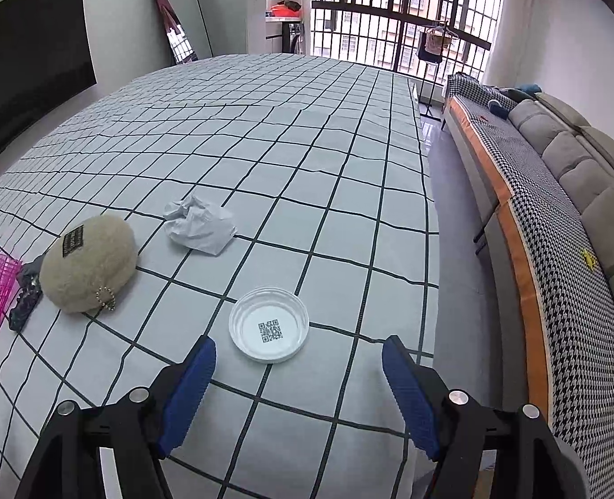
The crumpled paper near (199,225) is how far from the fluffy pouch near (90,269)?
The Euclidean distance from the fluffy pouch near (90,269) to the crumpled paper near (199,225) measures 74 millimetres.
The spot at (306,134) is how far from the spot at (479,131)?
The Euclidean distance from the spot at (479,131) to the spot at (306,134) measures 1550 millimetres.
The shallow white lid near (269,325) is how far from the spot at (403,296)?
The Euclidean distance from the spot at (403,296) to the shallow white lid near (269,325) measures 81 millimetres.
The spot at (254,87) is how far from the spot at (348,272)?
The Euclidean distance from the spot at (348,272) to the spot at (254,87) measures 431 millimetres.
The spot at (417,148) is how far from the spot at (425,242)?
The Euclidean distance from the spot at (425,242) to the spot at (417,148) measures 163 millimetres.
